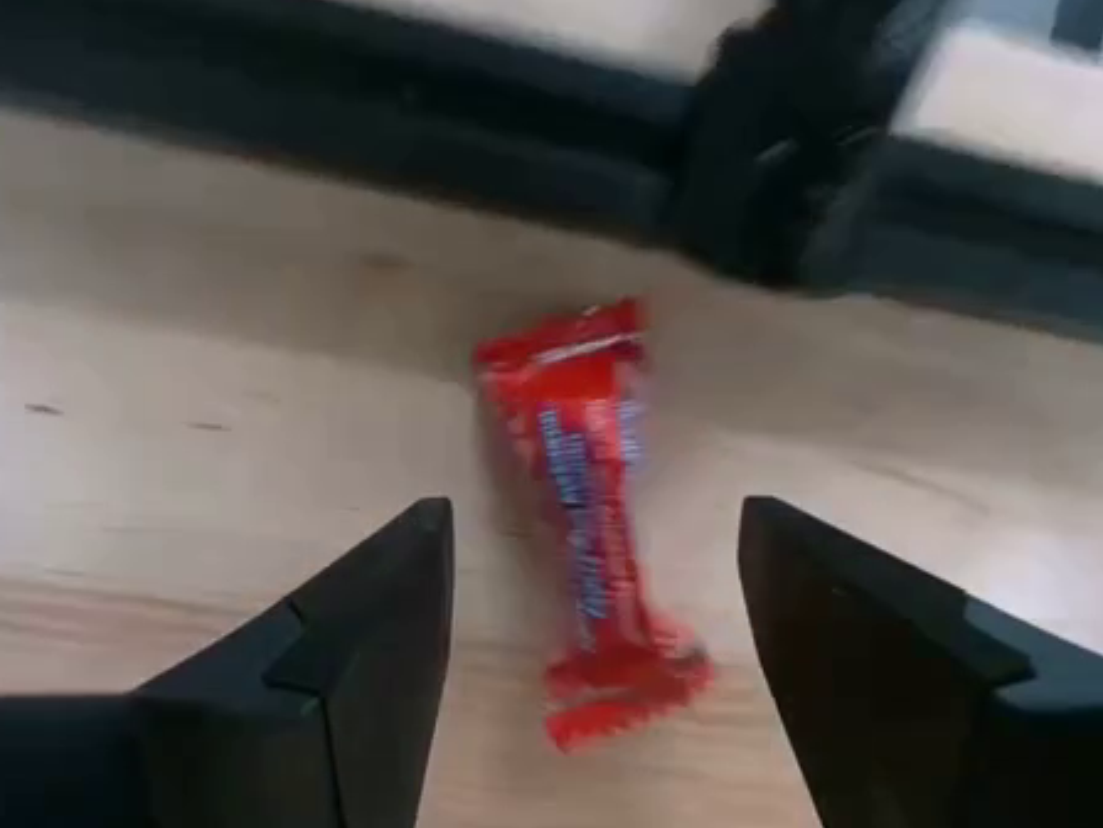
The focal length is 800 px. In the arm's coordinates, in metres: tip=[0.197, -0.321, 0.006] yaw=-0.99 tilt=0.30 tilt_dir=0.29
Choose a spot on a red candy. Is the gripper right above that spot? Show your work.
Red candy: pixel (557, 370)
Where the gripper would land: (598, 518)
Error right in the image: about -0.006 m
Error up in the image: about 0.022 m
Image right, in the arm's axes = (cos(yaw), sin(yaw)) = (cos(-0.99), sin(-0.99)) = (0.549, -0.836)
Image up, in the arm's axes = (-sin(yaw), cos(yaw)) = (0.836, 0.549)
Move = error right * image right + error up * image up = -0.006 * (0.549, -0.836) + 0.022 * (0.836, 0.549) = (0.015, 0.017) m
Target = tip + move = (0.197, -0.321) + (0.015, 0.017) = (0.212, -0.304) m
Length of the move = sqrt(0.015^2 + 0.017^2) = 0.023 m
Lined up (within 0.02 m)? 0.023 >= 0.02, so no
